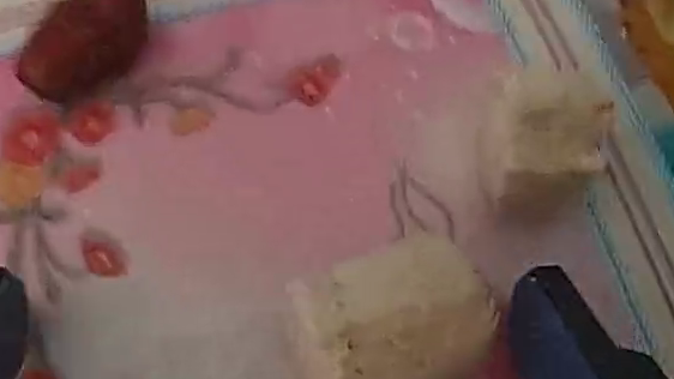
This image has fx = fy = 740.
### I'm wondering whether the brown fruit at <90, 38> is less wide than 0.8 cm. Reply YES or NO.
NO.

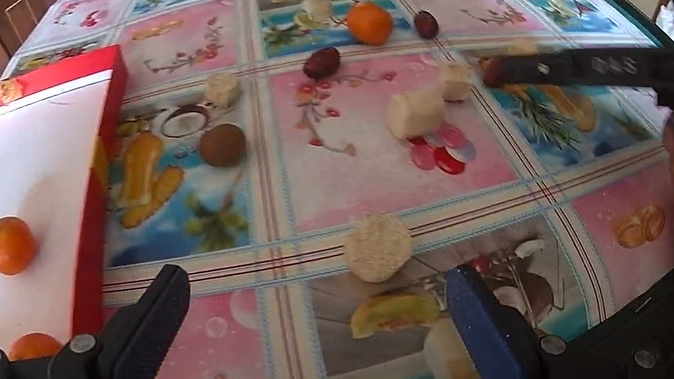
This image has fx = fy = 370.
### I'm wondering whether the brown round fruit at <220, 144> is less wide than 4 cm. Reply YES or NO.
YES.

